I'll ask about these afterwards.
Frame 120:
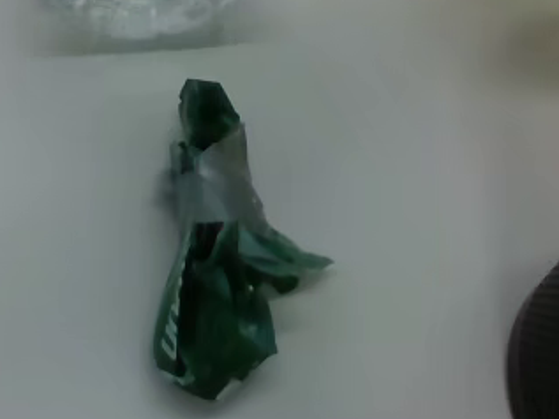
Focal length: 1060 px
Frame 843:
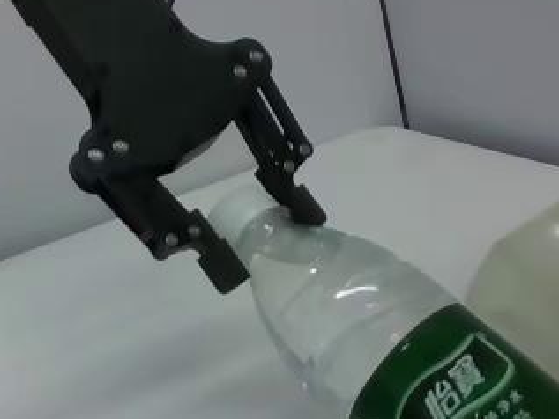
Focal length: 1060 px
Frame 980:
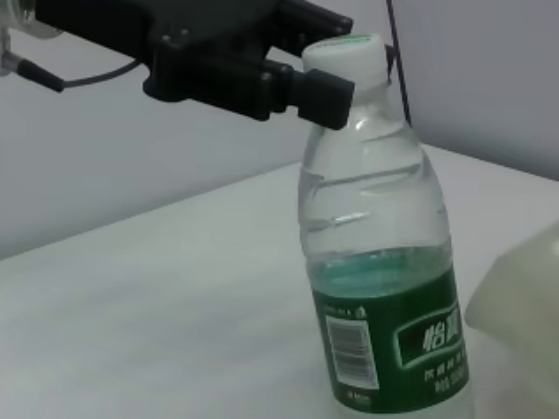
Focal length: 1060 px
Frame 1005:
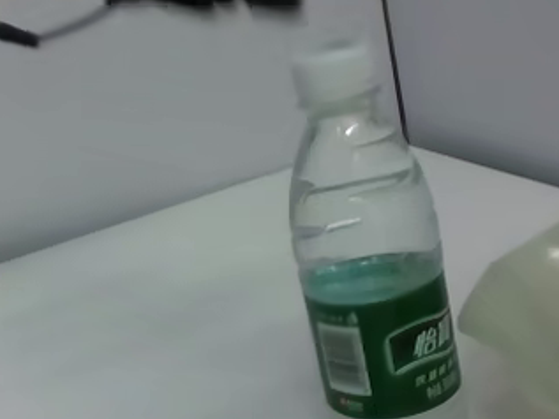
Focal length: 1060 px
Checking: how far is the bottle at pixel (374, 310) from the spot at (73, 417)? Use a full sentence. The 3D distance between the bottle at pixel (374, 310) and the spot at (73, 417) comes to 21.3 centimeters.
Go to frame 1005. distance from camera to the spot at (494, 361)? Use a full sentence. The spot at (494, 361) lies at roughly 53.2 centimeters from the camera.
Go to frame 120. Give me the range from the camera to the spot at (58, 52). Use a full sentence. The camera is separated from the spot at (58, 52) by 27.3 centimeters.
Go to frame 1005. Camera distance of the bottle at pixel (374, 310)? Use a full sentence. The range from the camera to the bottle at pixel (374, 310) is 42.4 centimeters.
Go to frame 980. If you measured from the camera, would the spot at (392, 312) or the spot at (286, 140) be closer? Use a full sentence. Of the spot at (392, 312) and the spot at (286, 140), the camera is closer to the spot at (392, 312).
